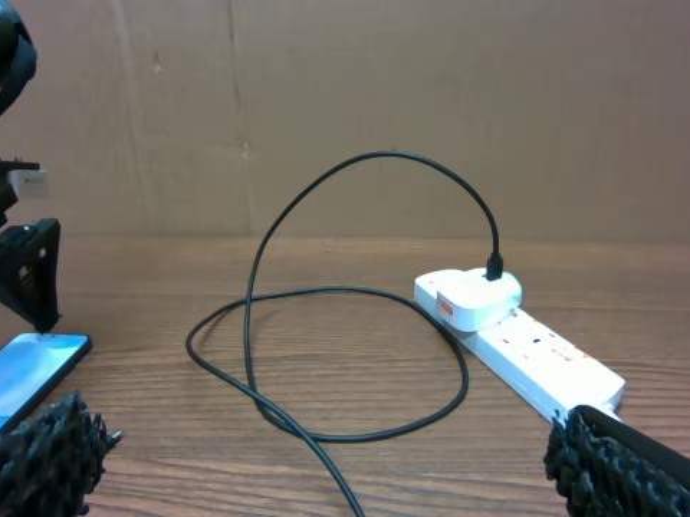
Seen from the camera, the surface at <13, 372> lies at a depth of 0.377 meters.
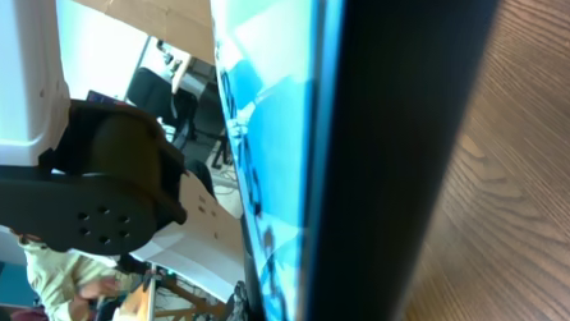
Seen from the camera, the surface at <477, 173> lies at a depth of 0.473 meters.
